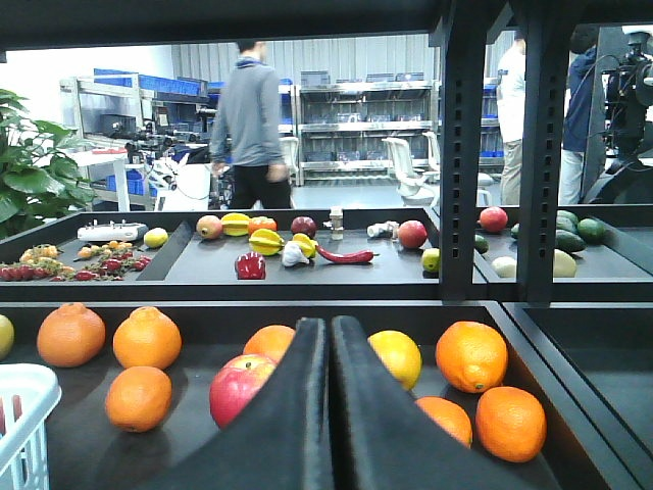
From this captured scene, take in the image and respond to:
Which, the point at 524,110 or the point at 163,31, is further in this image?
the point at 163,31

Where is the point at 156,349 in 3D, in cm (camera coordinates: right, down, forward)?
(-24.5, 17.0, 73.4)

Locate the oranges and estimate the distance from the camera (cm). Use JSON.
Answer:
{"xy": [470, 356], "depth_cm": 64.6}

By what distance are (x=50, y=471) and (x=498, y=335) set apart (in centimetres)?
54.9

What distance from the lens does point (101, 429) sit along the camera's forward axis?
24.53 inches

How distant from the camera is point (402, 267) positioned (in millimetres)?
1188

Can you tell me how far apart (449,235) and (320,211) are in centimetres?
72.2

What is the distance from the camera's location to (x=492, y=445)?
1.757 feet

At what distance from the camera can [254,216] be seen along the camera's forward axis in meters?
1.529

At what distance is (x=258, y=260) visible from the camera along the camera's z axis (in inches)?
42.76

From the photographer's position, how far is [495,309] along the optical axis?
2.542 feet

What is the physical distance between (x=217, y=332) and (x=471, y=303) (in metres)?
0.409

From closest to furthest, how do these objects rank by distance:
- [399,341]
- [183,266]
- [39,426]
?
[39,426] < [399,341] < [183,266]

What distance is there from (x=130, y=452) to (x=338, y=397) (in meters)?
0.575

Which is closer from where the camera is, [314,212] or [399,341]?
[399,341]

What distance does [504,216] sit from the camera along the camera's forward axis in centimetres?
140.5

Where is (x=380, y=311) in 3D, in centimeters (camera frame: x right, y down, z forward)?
(8.3, 12.9, 80.9)

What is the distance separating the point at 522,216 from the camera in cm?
81.9
